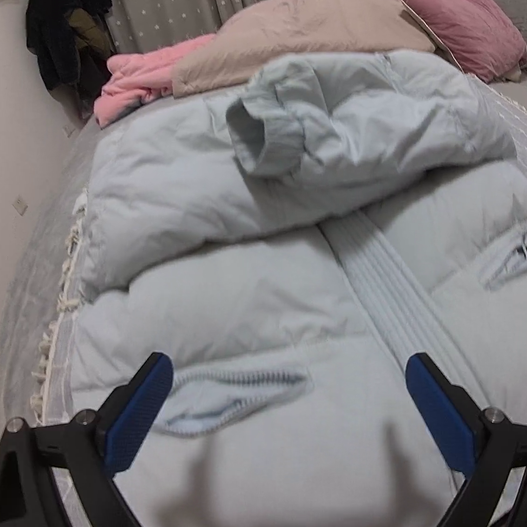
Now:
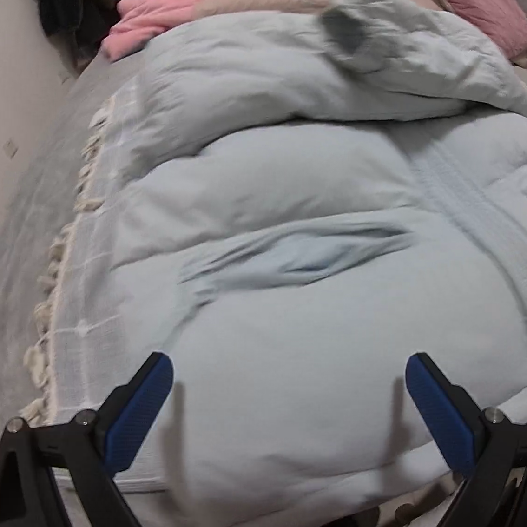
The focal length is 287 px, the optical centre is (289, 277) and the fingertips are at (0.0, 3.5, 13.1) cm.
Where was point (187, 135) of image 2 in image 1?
[114, 273]
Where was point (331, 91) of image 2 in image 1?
[237, 210]
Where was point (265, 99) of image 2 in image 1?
[171, 235]
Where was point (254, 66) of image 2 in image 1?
[161, 196]
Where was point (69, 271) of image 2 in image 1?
[54, 369]
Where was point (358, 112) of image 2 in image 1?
[272, 227]
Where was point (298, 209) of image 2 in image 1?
[201, 355]
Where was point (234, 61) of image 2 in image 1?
[146, 189]
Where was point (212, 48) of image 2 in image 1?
[134, 168]
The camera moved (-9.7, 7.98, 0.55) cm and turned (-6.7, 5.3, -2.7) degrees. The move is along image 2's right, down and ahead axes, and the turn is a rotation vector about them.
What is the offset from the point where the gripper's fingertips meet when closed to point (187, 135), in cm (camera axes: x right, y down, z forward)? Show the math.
Same point in image 1: (114, 273)
Lens distortion: too large to triangulate
Depth ≈ 21.4 cm
Right of the camera ≈ -8.8 cm
Down from the camera ≈ -12.3 cm
Offset = (right, down, depth) − fingertips = (-8.8, -12.3, 21.4) − (0.0, 3.5, 13.1) = (-8.8, -15.8, 8.3) cm
Between the fingers? no
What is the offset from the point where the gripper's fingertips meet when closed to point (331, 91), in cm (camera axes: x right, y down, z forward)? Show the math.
Same point in image 1: (237, 210)
Lens distortion: large, but it has little effect on this depth
Corrected for the turn = (237, 210) rotated by (6.7, -5.3, 2.7) degrees = (211, 168)
Disparity in x = 211 − 331 = -120 px
Pixels from centre = 211 − 289 = -78 px
Depth = (focal length × move right − pixels from centre × move ahead) / disparity = (287 × (-9.7) − (-78) × 0.55) / (-120) = (-2783.9 − (-42.9)) / (-120) = -2741 / (-120) = 22.8 cm
Right of the camera ≈ 4.0 cm
Down from the camera ≈ -17.7 cm
Offset = (right, down, depth) − fingertips = (4.0, -17.7, 22.8) − (0.0, 3.5, 13.1) = (4.0, -21.2, 9.7) cm
Between the fingers? no
